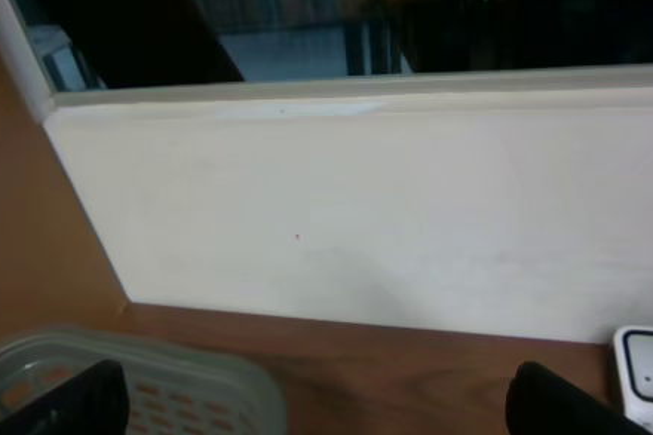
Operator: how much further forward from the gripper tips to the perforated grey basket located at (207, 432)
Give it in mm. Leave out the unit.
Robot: 226
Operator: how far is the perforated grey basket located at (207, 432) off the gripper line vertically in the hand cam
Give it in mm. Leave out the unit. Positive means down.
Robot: 286
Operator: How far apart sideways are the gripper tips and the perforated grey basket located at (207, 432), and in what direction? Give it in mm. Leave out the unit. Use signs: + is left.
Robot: 94
